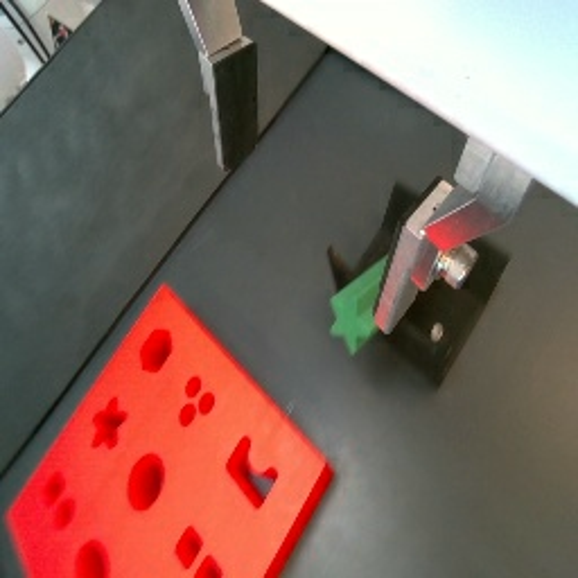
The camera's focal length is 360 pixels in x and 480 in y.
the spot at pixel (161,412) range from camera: 0.338 meters
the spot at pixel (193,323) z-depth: 0.362 meters
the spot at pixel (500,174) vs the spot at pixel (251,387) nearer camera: The spot at pixel (500,174)
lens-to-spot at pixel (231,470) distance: 0.308 meters
